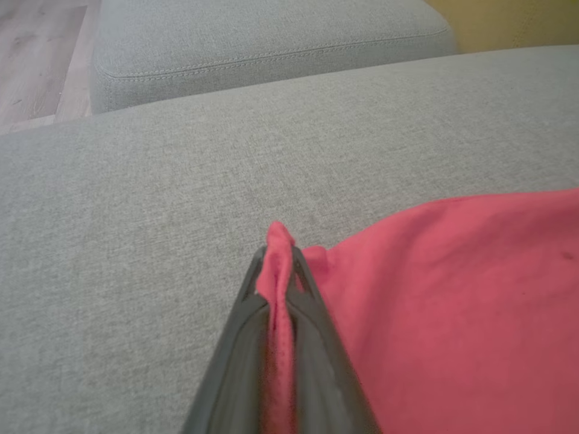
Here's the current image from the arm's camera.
The straight-line distance between the surface at [207, 108] and the surface at [72, 292] is 16.3 centimetres.
The surface at [522, 128] and the surface at [102, 50] differ in depth, and the closer of them is the surface at [522, 128].
In the real scene, the surface at [102, 50] and the surface at [134, 88] are separated by 9.4 centimetres, point to point.
